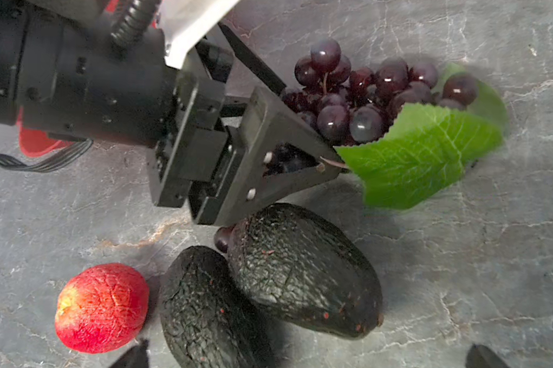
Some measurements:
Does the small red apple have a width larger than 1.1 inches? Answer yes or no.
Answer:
yes
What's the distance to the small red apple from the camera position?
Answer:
9.4 inches
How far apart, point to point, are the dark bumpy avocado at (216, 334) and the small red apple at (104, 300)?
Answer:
3.8 inches
